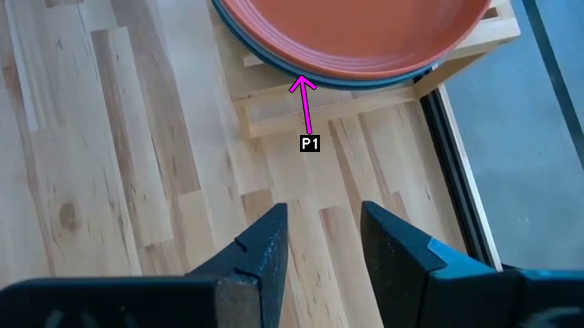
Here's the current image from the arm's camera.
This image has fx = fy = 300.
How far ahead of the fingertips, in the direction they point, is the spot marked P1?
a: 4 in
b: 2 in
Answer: a
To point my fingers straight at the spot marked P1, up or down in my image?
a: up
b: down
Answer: a
